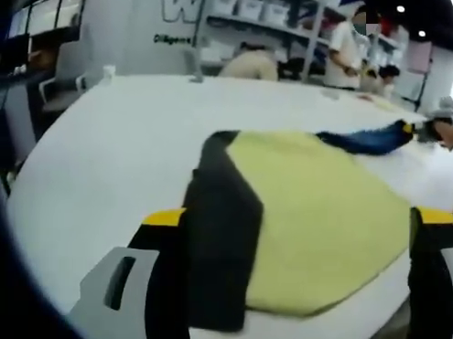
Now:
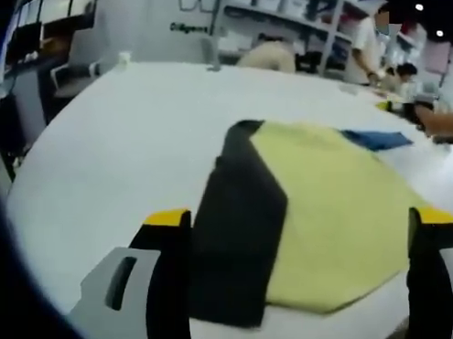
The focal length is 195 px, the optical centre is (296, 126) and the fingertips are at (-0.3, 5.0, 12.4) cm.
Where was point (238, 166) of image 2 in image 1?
[214, 177]
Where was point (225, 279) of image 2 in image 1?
[206, 285]
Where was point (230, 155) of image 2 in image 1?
[206, 167]
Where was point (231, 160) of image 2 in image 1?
[208, 171]
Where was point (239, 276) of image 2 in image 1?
[219, 281]
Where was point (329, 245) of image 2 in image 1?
[307, 249]
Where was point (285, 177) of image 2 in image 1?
[260, 185]
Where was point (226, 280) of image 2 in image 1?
[207, 285]
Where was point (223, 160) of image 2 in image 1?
[200, 172]
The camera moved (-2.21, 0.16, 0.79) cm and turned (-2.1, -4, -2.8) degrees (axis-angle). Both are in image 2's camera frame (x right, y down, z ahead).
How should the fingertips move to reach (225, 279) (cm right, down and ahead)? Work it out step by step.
Match in image 1: (206, 285)
Lens distortion: too large to triangulate
Depth by eye ≈ 14.0 cm
Right of the camera ≈ -7.2 cm
Down from the camera ≈ 15.4 cm
Offset = (right, down, depth) - fingertips = (-7.2, 15.4, 14.0) - (-0.3, 5.0, 12.4) = (-6.9, 10.4, 1.6) cm
Between the fingers? no
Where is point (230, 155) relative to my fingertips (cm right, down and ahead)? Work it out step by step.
Match in image 1: (206, 167)
Lens distortion: too large to triangulate
Depth by eye ≈ 31.7 cm
Right of the camera ≈ -11.3 cm
Down from the camera ≈ 5.0 cm
Offset = (right, down, depth) - fingertips = (-11.3, 5.0, 31.7) - (-0.3, 5.0, 12.4) = (-11.0, 0.0, 19.3) cm
Between the fingers? no
